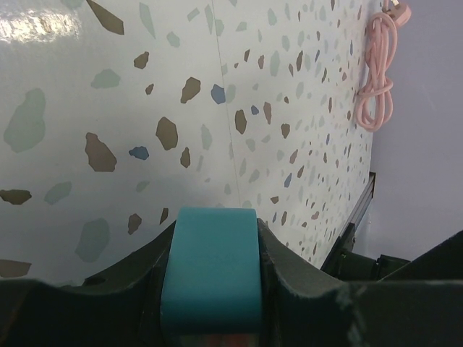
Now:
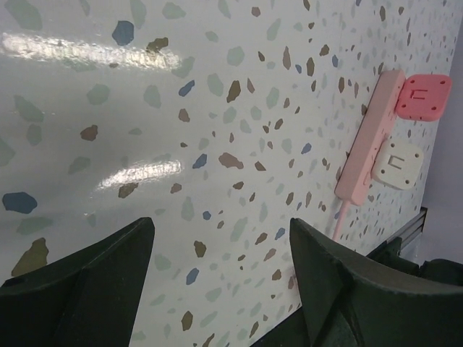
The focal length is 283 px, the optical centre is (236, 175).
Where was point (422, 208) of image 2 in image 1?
[371, 174]
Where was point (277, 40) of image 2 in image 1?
[54, 136]
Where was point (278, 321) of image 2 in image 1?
out of view
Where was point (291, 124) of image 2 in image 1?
hidden
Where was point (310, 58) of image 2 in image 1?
[163, 119]
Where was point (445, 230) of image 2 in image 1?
[395, 193]
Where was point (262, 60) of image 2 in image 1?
[26, 197]
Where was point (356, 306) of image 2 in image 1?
on the gripper
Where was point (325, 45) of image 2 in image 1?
[191, 79]
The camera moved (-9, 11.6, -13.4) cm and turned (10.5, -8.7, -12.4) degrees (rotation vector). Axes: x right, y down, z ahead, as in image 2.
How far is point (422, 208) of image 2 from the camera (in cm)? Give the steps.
Match in image 1: (371, 174)
Lens distortion: small
With the camera's turn undone = (371, 174) rotated by (-10.5, 8.7, 12.4) degrees = (423, 266)
Disparity in y = 266 - 208 = 58 px
Pixels from centre = 266 - 175 = 91 px
Depth = (focal length × move down - pixels from centre × move ahead) / disparity = (283 × 11.6 - 91 × (-13.4)) / 58 = (3282.8 - (-1219.4)) / 58 = 4502.2 / 58 = 77.6 cm
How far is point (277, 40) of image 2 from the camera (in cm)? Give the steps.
Match in image 1: (54, 136)
Lens distortion: small
With the camera's turn undone = (54, 136) rotated by (-10.5, 8.7, 12.4) degrees = (118, 159)
Disparity in x = 118 - 277 = -159 px
Pixels from centre = 118 - 236 = -118 px
Depth = (focal length × move right - pixels from centre × move ahead) / disparity = (283 × (-9) - (-118) × (-13.4)) / (-159) = (-2547 - 1581.2) / (-159) = -4128.2 / (-159) = 26.0 cm
